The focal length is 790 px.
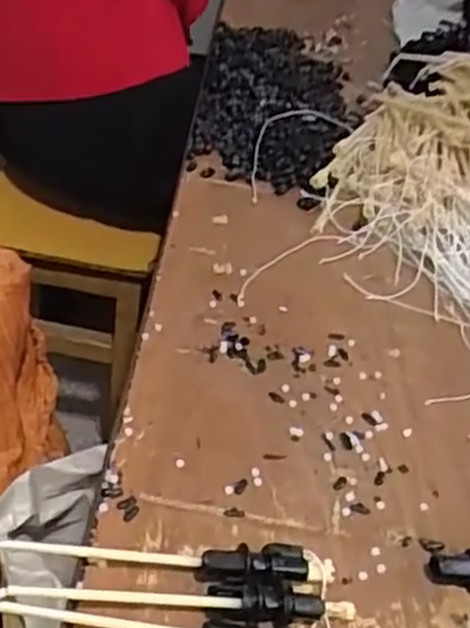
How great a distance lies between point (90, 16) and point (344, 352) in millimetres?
599

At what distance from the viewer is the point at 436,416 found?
0.609 meters

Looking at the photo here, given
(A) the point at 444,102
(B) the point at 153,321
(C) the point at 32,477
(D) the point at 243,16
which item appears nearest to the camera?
(B) the point at 153,321

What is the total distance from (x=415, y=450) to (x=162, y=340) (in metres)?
0.208

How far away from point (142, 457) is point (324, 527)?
0.129 metres

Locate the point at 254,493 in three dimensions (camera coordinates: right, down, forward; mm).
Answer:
(13, 120, 519)

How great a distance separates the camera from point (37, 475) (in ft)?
2.434

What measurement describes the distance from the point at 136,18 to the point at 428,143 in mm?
425

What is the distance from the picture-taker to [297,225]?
77.6cm

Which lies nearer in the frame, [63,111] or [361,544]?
[361,544]

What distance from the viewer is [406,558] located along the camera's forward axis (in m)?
0.507

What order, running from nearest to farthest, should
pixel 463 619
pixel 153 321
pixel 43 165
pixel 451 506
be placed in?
pixel 463 619
pixel 451 506
pixel 153 321
pixel 43 165

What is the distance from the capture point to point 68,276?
1031 millimetres

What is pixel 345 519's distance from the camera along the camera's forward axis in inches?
20.37

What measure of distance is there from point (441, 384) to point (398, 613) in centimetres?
21.3

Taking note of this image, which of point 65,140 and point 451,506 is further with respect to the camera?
point 65,140

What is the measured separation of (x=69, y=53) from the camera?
1086 millimetres

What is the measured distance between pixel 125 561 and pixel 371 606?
0.153m

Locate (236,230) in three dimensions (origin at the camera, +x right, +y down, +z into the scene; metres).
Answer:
(0.001, -0.077, 0.747)

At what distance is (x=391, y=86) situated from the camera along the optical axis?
100.6cm

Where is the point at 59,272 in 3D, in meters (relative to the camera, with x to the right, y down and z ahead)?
(-0.229, -0.054, 1.022)

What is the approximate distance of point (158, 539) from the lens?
47.0 centimetres

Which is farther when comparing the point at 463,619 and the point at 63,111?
the point at 63,111
